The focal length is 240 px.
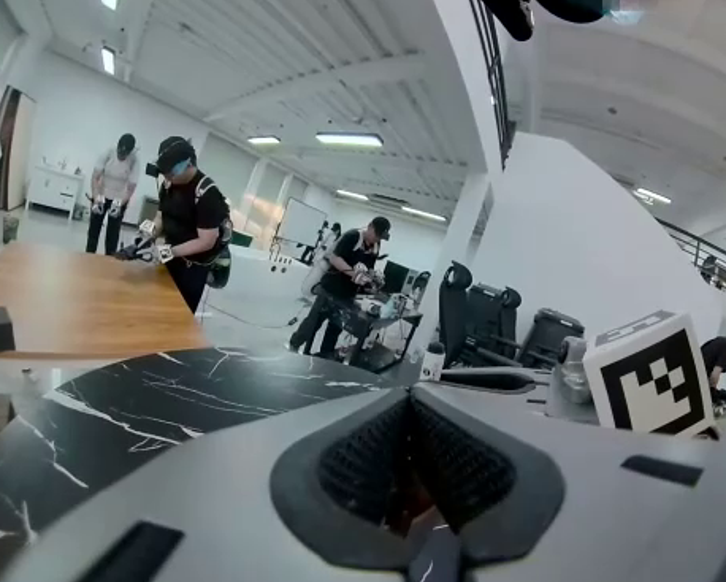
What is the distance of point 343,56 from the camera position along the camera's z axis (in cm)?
173.7

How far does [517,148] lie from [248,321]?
4.89 m

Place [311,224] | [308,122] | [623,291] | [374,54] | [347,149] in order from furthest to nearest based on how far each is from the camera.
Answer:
1. [311,224]
2. [347,149]
3. [308,122]
4. [623,291]
5. [374,54]

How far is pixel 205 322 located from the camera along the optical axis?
8.871 feet

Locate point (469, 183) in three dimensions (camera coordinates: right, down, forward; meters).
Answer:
(1.300, -1.350, 2.594)

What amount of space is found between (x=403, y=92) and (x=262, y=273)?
336.0cm

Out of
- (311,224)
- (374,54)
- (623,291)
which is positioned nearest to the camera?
(374,54)

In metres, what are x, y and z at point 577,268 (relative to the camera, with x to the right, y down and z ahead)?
(2.888, -0.264, 2.446)

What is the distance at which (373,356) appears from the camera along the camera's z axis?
7.790 ft

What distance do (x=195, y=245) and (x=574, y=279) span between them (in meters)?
4.07

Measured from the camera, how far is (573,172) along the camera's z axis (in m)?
2.45

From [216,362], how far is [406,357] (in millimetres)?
2395

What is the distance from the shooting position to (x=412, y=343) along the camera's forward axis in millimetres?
2684

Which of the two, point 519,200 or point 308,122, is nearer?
point 519,200

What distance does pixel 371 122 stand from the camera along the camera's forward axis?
288.8 cm

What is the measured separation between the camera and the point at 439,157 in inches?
123.37

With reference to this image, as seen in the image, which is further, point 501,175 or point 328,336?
point 501,175

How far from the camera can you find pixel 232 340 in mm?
2628

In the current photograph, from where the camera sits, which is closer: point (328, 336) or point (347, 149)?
point (328, 336)

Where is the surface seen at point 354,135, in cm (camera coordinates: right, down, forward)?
(-17.8, -206.1, 285.1)

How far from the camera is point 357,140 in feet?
9.56

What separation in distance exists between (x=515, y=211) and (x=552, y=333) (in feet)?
6.28

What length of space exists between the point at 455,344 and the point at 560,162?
3.48 m
